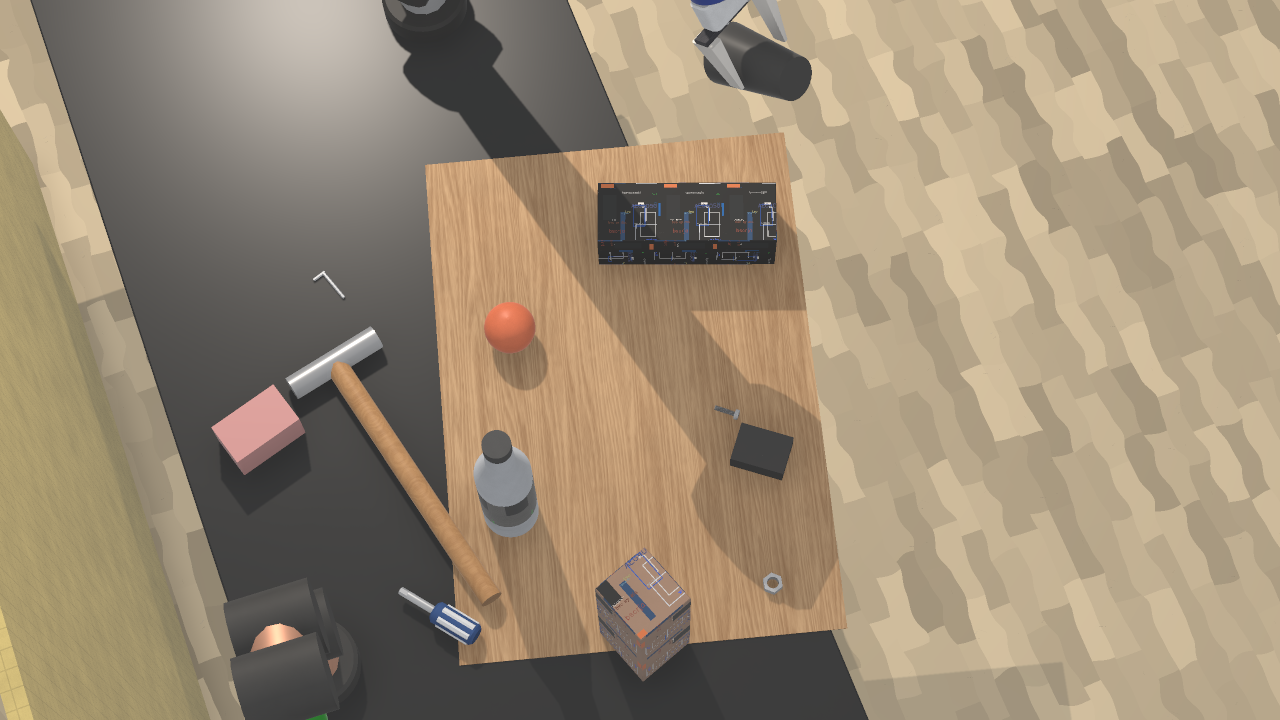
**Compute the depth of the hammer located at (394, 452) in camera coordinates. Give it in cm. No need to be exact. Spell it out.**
Two hundred fifty-six centimetres

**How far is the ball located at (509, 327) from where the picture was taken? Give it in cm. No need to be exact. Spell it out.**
Two hundred fifty-eight centimetres

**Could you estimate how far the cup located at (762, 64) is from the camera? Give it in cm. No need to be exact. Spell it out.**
Two hundred forty-four centimetres

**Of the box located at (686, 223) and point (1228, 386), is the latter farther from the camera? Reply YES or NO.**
YES

